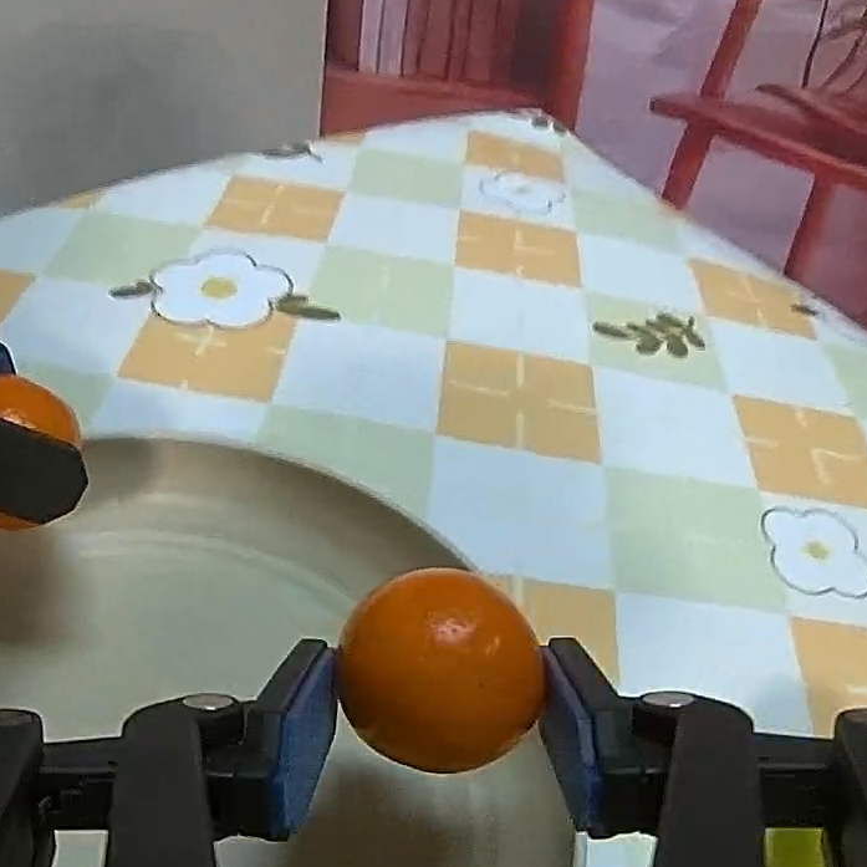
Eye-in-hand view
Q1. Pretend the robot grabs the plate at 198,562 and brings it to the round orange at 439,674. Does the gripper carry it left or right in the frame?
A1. right

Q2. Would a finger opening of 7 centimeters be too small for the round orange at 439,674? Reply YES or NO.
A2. NO

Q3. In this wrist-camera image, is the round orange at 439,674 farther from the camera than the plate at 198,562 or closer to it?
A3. closer

